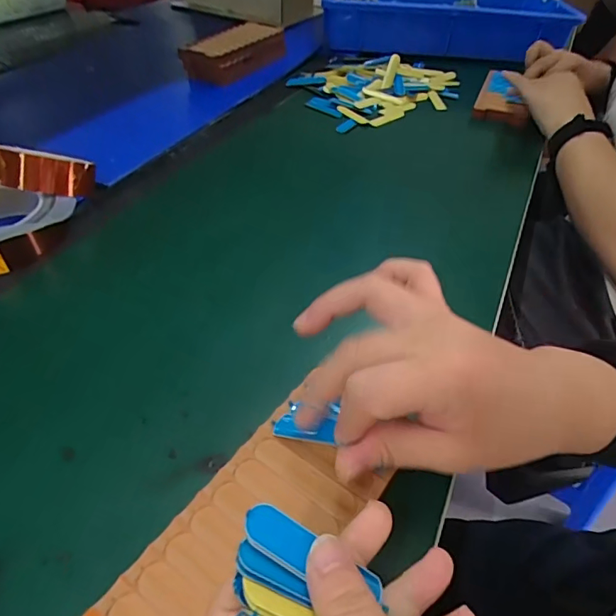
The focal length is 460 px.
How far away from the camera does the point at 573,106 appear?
1.671 ft

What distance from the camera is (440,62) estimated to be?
0.77m

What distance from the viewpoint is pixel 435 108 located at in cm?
64.6

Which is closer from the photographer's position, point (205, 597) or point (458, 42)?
point (205, 597)

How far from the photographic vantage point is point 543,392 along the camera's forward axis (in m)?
0.22

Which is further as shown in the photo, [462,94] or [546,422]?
[462,94]

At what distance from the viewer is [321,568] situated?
16.7 cm

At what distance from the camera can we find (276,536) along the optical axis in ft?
0.57

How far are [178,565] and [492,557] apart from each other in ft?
0.84

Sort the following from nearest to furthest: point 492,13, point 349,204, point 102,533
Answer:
1. point 102,533
2. point 349,204
3. point 492,13

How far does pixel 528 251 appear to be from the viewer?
628 mm

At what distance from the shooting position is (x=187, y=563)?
8.33 inches

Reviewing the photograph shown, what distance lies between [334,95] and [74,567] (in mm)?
609

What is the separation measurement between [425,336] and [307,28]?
94.2 cm

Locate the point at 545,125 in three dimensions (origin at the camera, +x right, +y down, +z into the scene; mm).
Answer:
(274, -211, 530)

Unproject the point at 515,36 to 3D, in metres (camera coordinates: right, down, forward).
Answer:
(0.370, -0.484, 0.818)

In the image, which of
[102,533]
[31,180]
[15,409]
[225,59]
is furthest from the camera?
[225,59]

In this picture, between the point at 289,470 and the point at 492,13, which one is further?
the point at 492,13

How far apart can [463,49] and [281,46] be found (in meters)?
0.35

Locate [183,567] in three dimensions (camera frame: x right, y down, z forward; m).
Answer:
(-0.057, 0.119, 0.211)

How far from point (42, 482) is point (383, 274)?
8.40 inches

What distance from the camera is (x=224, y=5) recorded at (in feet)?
3.22

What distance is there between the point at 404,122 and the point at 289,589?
57.9 cm
